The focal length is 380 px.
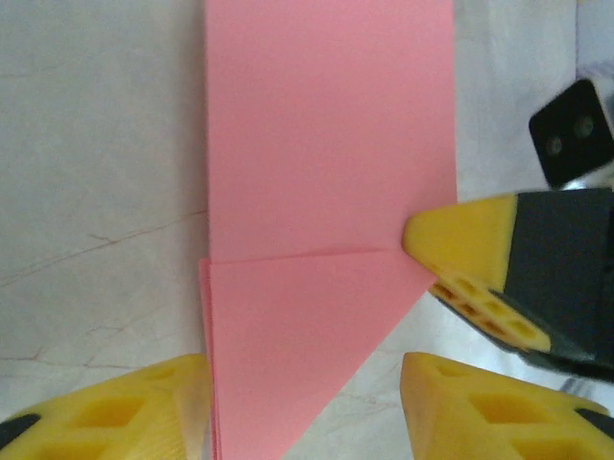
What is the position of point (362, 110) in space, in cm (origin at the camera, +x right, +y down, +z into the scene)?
(2.3, -4.6, 14.2)

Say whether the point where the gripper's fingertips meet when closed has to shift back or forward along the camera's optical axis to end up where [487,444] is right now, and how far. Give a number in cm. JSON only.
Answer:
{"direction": "back", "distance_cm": 3.8}

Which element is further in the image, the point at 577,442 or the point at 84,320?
the point at 84,320

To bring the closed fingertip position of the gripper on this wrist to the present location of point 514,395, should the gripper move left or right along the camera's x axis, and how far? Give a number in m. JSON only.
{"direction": "right", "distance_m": 0.039}

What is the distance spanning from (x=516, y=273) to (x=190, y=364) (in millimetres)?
102

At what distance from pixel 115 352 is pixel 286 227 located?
70 mm

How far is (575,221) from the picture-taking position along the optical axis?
4.85 inches

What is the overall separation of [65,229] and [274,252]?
0.065m

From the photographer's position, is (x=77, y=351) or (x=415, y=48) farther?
(x=415, y=48)

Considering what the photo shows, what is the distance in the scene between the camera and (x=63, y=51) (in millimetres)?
112

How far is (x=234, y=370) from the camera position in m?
0.125

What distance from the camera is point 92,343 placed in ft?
0.391

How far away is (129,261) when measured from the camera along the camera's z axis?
0.126 m

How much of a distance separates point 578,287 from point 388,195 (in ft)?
0.226

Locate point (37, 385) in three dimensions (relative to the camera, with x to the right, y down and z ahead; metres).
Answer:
(-0.078, 0.046, 0.110)

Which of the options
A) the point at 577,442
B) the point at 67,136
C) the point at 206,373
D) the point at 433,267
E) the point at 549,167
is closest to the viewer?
the point at 577,442

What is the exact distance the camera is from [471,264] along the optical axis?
126mm

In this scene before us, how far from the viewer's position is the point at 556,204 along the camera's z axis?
0.408ft

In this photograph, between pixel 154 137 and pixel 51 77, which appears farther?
pixel 154 137

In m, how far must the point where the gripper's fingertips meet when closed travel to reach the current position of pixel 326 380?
0.048

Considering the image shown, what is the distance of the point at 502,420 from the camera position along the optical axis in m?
0.072

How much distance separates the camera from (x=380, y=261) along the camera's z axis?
14.2cm

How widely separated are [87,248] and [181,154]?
4.5 cm

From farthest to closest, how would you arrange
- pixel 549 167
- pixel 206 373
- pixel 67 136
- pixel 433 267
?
pixel 549 167 > pixel 433 267 > pixel 67 136 > pixel 206 373

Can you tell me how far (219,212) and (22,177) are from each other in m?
0.056

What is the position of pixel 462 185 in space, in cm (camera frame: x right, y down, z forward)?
(12.2, -3.5, 28.4)

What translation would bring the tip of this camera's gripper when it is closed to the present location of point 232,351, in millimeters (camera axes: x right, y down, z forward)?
(-24, 5, 32)
